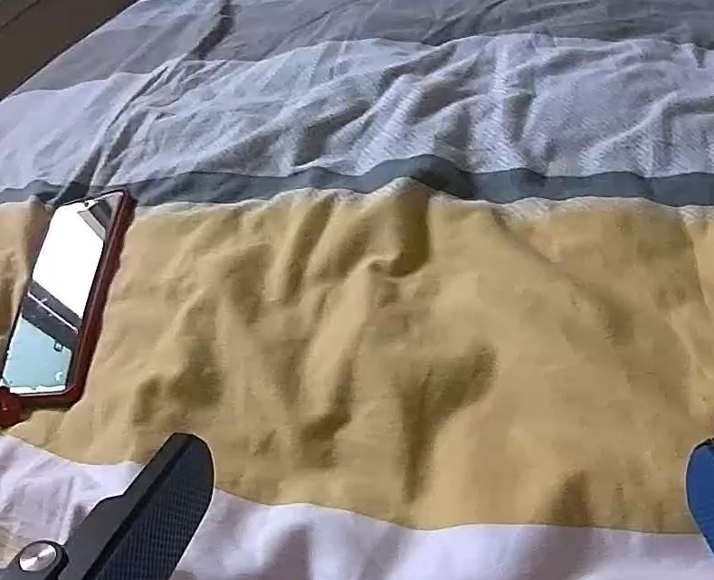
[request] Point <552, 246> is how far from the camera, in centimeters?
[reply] 25.3 centimeters
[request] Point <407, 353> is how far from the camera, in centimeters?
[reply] 22.9 centimeters
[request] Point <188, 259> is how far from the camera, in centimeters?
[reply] 31.1 centimeters
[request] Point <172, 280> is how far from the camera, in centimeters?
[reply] 30.3 centimeters
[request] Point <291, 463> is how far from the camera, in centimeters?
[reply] 21.9 centimeters
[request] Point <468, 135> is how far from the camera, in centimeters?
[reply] 32.5 centimeters
